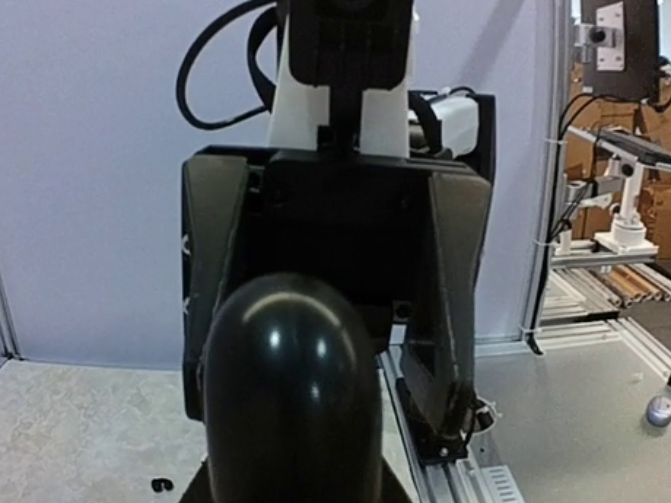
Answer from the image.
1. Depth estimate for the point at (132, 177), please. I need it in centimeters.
76.4
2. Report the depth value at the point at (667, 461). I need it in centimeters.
56.9
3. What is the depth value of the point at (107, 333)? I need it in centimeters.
85.8
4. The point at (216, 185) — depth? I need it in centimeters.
13.8
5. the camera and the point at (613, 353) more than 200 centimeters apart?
No.
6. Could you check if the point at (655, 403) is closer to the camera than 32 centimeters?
No.
